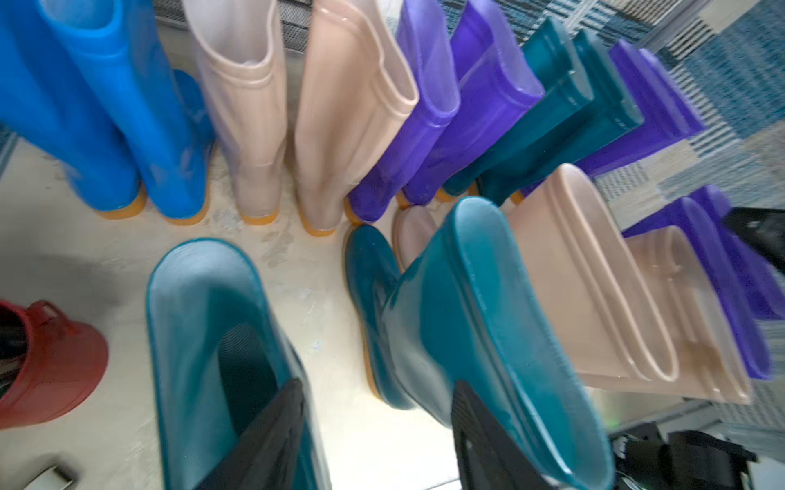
Q: Measure the sideways offset of the blue boot at pixel [454, 319] from the jaws.
A. left by 5.0 centimetres
B. right by 5.0 centimetres
A: B
Q: Measure the sideways offset of the beige boot at pixel [235, 27] from the jaws.
A. right by 10.1 centimetres
B. left by 10.1 centimetres
A: B
Q: Forward distance along the approach axis, fingertips to the blue boot at pixel [454, 319]?
A. 5.7 centimetres
B. 8.1 centimetres
C. 4.0 centimetres
D. 2.8 centimetres
A: B
Q: For the beige boot at pixel [235, 27], give the up-or-down offset from the gripper's boresight in the wrist image.
A. down by 12.4 centimetres
B. up by 12.4 centimetres
A: B
Q: What is the depth gap between the gripper fingertips and the beige boot at pixel [235, 27], along the approach direction only?
A. 17.2 centimetres
B. 25.4 centimetres
A: A
